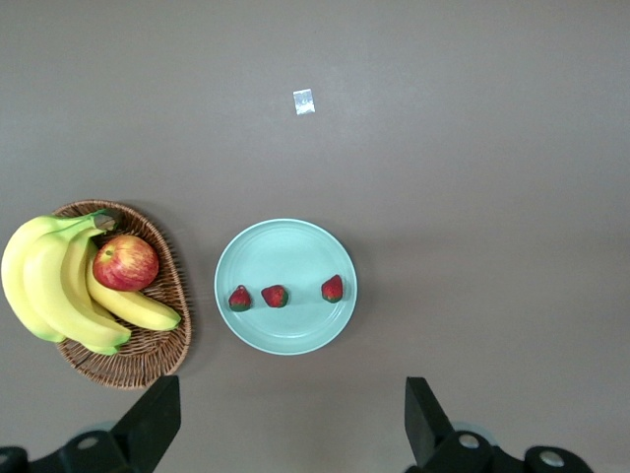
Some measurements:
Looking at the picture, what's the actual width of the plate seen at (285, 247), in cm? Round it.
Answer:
20 centimeters.
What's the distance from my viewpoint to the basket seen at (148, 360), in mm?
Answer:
570 millimeters.
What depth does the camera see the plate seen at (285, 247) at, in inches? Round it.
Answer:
21 inches.
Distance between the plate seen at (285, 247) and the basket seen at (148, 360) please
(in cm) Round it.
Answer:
27 centimeters.
